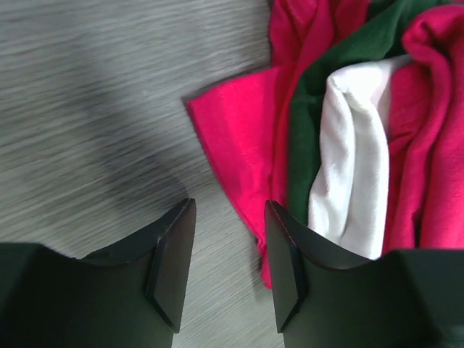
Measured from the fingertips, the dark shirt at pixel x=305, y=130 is 56 mm away.
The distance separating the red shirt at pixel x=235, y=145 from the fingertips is 33 mm.
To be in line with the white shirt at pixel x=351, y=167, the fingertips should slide 59 mm right.
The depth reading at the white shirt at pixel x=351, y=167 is 134 mm.
